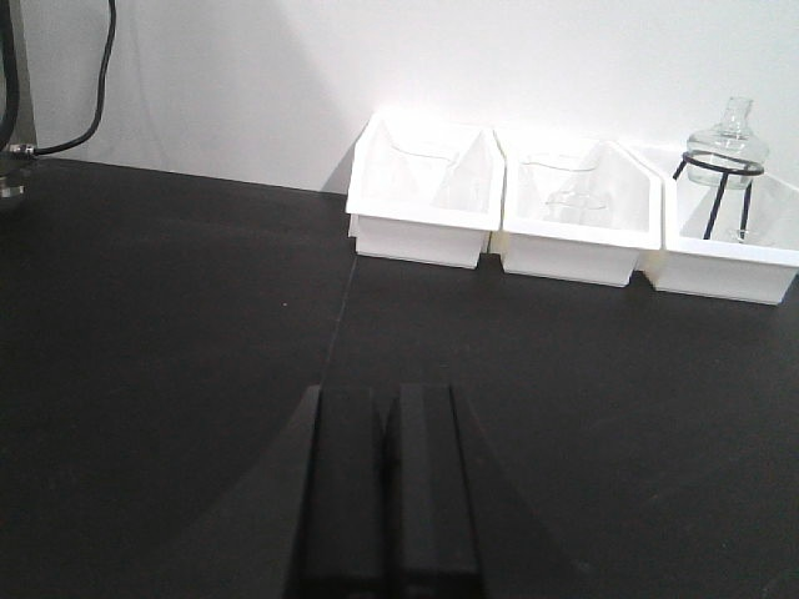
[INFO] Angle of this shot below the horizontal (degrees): 27
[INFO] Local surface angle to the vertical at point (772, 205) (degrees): 3
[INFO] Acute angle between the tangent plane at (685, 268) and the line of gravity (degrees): 13
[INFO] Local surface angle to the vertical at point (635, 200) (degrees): 13
